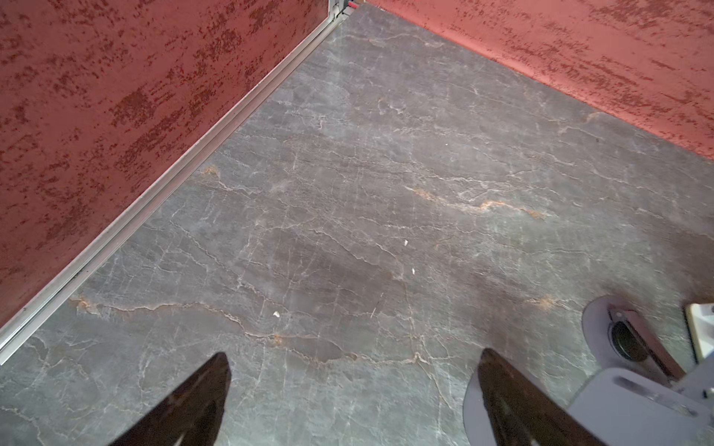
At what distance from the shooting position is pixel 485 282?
0.859 ft

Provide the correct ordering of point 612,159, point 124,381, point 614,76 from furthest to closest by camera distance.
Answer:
1. point 614,76
2. point 612,159
3. point 124,381

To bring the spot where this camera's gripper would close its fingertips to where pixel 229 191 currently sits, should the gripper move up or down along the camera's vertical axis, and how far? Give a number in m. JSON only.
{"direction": "up", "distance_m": 0.080}

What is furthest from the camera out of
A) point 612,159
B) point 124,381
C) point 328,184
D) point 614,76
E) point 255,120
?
point 614,76

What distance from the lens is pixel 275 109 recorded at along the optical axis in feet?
1.055

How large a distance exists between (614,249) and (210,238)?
1.490ft

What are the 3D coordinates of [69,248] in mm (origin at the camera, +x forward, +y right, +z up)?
(256, -291, -26)

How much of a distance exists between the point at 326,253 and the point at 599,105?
20.86 inches

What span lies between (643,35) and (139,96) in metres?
0.638

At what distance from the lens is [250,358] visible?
20.9 cm

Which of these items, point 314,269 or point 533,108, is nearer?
point 314,269

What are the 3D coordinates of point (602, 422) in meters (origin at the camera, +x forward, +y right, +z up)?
(0.132, 0.130, -0.099)

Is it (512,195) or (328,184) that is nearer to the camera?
(328,184)

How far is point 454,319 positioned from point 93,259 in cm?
37.3

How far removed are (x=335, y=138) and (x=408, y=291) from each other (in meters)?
0.192

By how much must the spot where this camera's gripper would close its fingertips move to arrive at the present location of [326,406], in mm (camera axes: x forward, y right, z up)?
(108, -21, -88)

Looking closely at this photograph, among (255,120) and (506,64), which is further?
(506,64)

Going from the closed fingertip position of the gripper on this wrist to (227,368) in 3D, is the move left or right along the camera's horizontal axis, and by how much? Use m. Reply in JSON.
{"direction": "left", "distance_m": 0.046}

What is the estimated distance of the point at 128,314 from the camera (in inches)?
8.28

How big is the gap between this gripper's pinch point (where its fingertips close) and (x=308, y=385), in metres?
0.140

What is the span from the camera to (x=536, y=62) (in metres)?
0.429

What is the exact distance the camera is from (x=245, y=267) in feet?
0.781

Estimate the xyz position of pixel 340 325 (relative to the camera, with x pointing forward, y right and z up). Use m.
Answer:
(0.228, -0.013, -0.088)

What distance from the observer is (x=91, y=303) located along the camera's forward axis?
21.0 cm

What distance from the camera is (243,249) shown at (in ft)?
0.801

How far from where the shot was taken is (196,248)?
0.786 ft

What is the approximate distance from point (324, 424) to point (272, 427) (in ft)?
0.131
